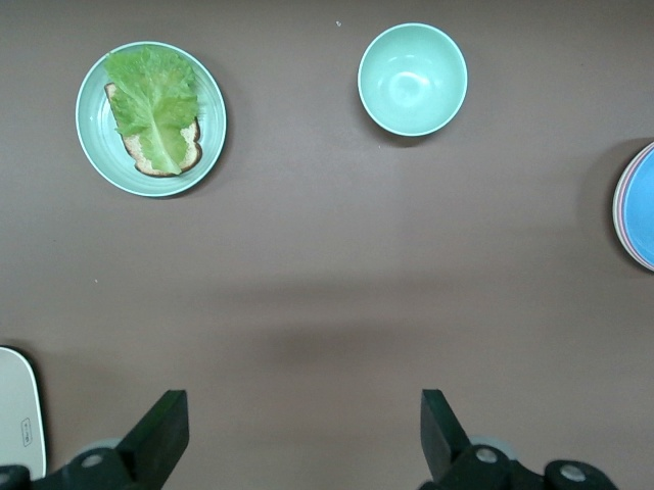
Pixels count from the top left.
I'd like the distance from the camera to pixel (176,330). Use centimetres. 57.6 centimetres from the camera.
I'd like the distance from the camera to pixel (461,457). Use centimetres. 10.5 centimetres from the camera.
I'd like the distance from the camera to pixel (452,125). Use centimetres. 54.2 centimetres from the camera.
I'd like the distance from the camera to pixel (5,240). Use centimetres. 56.5 centimetres from the camera.
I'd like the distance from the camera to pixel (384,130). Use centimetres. 54.4 centimetres from the camera.
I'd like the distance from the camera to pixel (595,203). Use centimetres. 55.0 centimetres from the camera.
